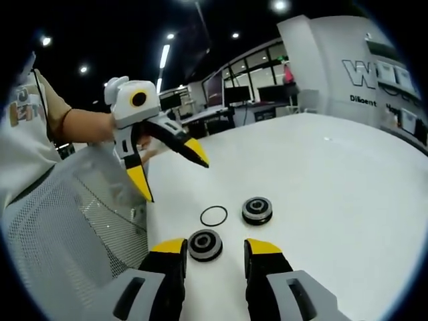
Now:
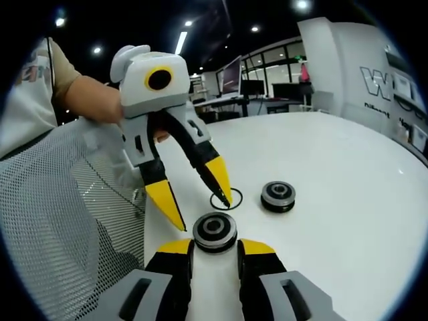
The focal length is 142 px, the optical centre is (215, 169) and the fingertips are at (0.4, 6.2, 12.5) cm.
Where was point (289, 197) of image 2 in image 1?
[266, 211]
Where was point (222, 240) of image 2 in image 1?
[210, 251]
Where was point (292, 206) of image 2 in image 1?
[270, 217]
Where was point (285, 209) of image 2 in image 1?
[264, 221]
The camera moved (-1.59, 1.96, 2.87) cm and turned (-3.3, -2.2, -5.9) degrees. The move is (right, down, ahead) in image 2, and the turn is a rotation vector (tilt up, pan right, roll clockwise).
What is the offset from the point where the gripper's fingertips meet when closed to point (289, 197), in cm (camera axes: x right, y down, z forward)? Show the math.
In image 1: (266, 211)
Lens distortion: too large to triangulate
Depth by eye ≈ 14.3 cm
Right of the camera ≈ 8.3 cm
Down from the camera ≈ 3.2 cm
Offset = (right, down, depth) − fingertips = (8.3, 3.2, 14.3) − (0.4, 6.2, 12.5) = (7.9, -3.0, 1.8) cm
If I closed now, would that point be between the fingertips? no
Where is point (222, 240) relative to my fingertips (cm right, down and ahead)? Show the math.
In image 1: (210, 251)
Lens distortion: too large to triangulate
Depth by eye ≈ 11.3 cm
Right of the camera ≈ 0.6 cm
Down from the camera ≈ 6.2 cm
Offset = (right, down, depth) − fingertips = (0.6, 6.2, 11.3) − (0.4, 6.2, 12.5) = (0.2, 0.0, -1.2) cm
If I closed now, would that point be between the fingertips? yes
